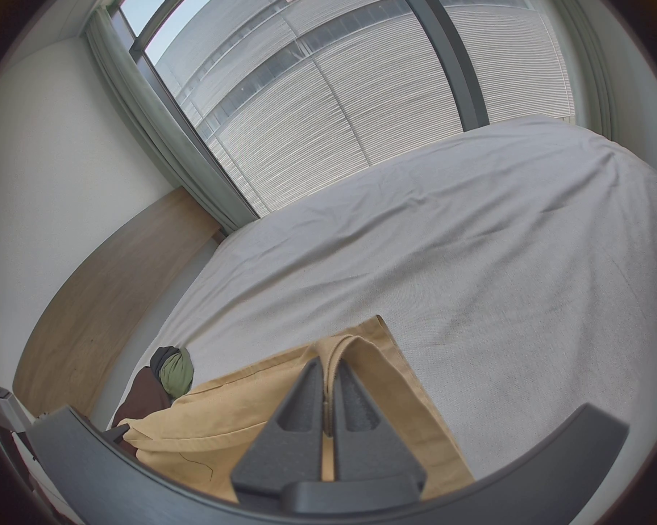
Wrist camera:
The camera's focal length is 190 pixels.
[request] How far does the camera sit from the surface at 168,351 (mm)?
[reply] It's 392 mm away.
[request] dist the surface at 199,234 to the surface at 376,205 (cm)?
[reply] It comes to 108.2 cm.
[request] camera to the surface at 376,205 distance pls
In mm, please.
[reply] I'd say 478 mm.
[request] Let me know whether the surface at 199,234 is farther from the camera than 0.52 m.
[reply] yes
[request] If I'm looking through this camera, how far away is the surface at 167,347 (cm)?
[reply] I'd estimate 40.4 cm.
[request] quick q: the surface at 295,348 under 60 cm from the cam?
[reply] yes
